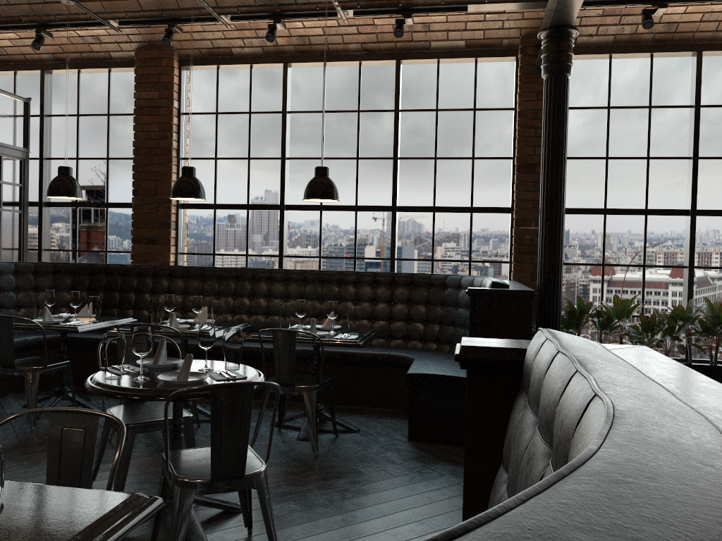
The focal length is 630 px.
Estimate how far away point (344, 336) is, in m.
4.619
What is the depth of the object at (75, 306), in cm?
523.7
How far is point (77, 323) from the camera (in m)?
4.998
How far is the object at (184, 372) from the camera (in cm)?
291.8
